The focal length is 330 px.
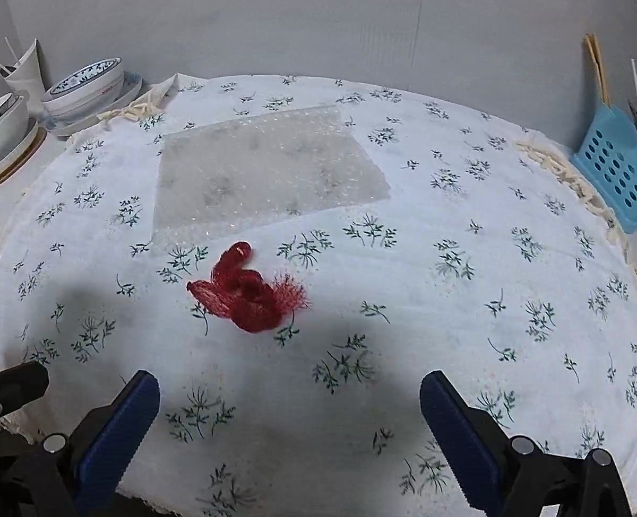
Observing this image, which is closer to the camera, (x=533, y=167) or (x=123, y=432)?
(x=123, y=432)

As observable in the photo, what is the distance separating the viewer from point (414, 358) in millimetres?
218

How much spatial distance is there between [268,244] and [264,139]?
16.0 centimetres

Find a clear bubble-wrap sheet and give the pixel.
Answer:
[268, 173]

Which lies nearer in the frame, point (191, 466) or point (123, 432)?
point (123, 432)

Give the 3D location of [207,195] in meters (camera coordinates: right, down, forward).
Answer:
(-0.108, -0.064, 0.306)

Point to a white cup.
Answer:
(25, 77)

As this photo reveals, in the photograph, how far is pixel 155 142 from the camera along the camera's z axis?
0.37 meters

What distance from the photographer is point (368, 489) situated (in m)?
0.16

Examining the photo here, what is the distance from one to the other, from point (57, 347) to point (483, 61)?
62.5cm

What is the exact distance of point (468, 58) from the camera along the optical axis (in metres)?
0.39

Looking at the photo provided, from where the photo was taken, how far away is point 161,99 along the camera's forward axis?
1.347 feet

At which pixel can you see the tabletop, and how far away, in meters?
(550,269), 0.272 meters

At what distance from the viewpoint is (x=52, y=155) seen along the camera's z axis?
0.38 m

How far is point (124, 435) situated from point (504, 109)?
0.59 metres

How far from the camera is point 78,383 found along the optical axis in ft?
0.62

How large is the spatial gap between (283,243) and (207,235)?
6.9cm

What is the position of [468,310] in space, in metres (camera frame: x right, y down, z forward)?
(0.122, 0.040, 0.243)

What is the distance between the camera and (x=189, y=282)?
0.23 m

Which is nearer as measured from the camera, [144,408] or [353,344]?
[144,408]
